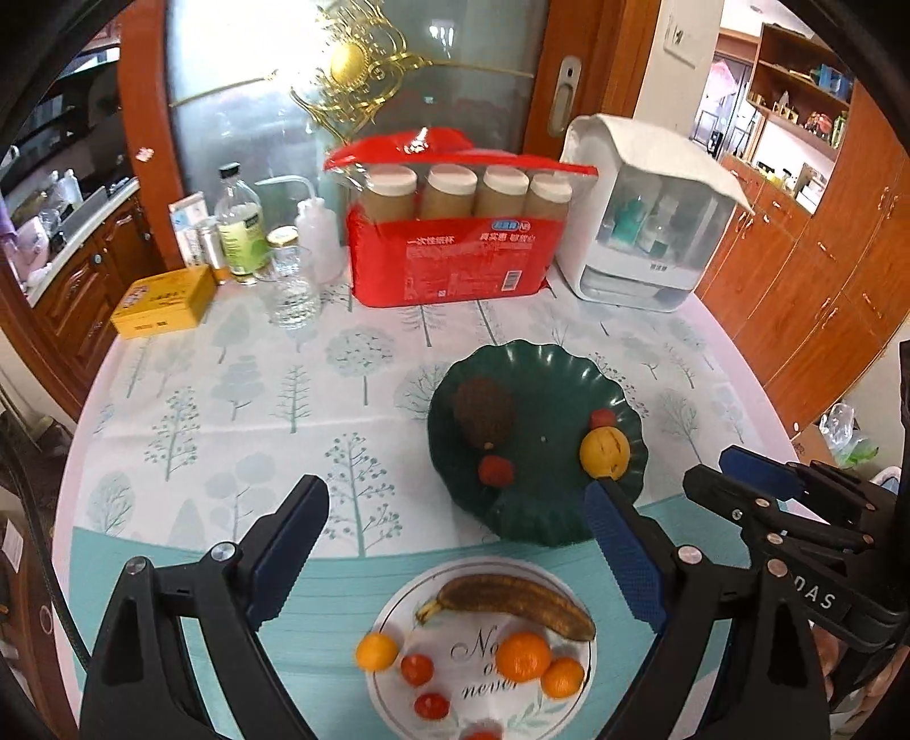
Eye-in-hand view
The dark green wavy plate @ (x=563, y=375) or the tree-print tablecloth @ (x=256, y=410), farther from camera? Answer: the dark green wavy plate
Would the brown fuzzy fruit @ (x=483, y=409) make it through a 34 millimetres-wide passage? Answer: no
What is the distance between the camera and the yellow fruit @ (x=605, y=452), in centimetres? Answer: 30.8 centimetres
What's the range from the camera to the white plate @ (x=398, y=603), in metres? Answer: 0.255 metres
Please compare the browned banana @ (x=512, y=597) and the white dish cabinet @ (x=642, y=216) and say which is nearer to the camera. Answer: the browned banana
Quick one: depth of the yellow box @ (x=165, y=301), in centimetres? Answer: 38.1 centimetres
